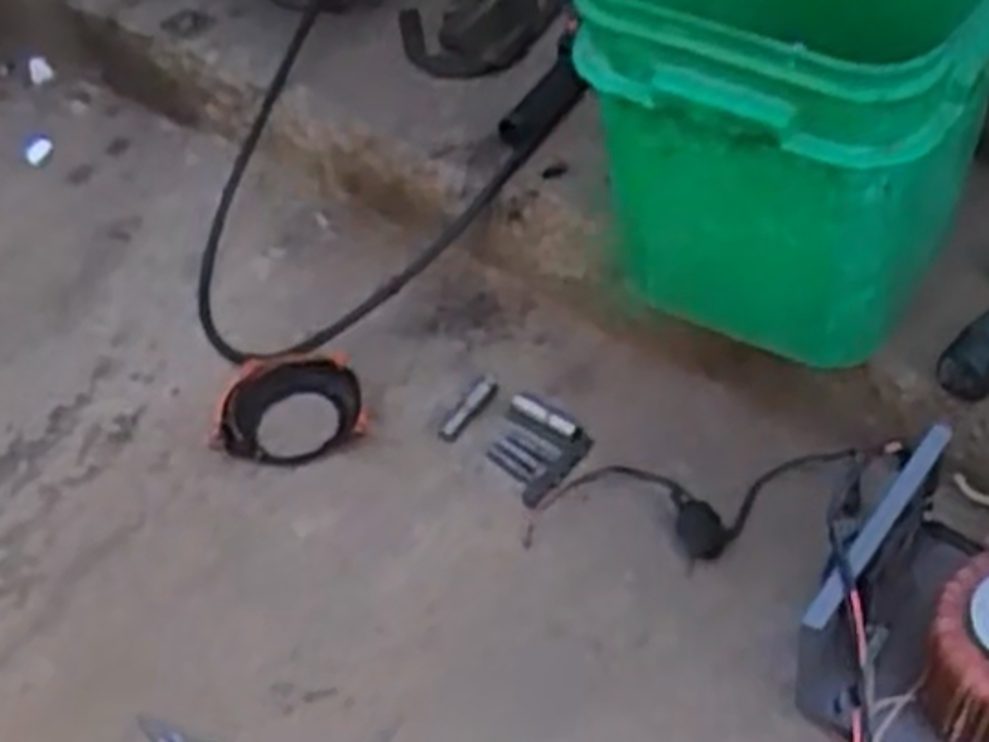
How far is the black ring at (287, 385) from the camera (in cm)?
138.6
